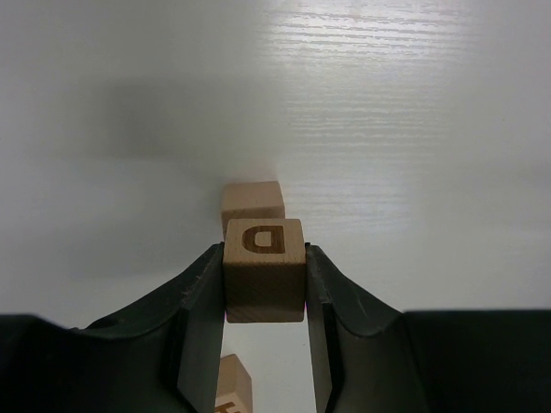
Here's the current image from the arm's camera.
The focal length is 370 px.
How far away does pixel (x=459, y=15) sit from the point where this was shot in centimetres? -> approx. 16.5 cm
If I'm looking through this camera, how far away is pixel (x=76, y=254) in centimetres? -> approx. 20.3 cm
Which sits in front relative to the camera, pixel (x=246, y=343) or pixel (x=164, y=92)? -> pixel (x=164, y=92)
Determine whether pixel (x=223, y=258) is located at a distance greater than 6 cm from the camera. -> yes
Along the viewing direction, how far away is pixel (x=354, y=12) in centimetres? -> approx. 16.0 cm
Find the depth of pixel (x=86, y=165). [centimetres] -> approx. 18.1 cm
